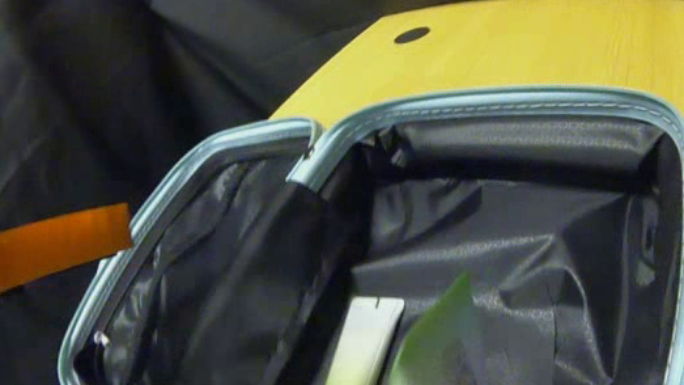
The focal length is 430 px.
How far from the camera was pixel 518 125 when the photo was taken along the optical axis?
248 mm

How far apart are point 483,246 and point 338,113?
31.3 centimetres

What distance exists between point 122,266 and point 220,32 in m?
0.50

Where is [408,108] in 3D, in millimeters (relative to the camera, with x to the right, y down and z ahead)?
(44, -69, 291)

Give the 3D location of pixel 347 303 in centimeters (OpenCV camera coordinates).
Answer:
(0.2, 8.7, 28.3)

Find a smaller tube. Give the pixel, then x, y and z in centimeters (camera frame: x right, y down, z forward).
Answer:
(352, 380), at (0.2, 12.9, 23.4)

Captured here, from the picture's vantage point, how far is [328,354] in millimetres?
262

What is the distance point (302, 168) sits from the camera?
0.30m

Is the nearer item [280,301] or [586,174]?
[586,174]

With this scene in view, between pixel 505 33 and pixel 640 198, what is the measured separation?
337 mm

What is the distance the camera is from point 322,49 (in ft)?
2.31

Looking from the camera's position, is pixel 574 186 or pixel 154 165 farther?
pixel 154 165

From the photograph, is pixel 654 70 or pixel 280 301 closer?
pixel 280 301

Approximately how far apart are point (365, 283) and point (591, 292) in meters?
0.15

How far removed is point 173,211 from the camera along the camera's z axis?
42.4 centimetres

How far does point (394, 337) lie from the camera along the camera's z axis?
247 millimetres

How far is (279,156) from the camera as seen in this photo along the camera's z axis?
39.9cm

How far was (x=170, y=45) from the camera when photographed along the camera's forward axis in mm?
716
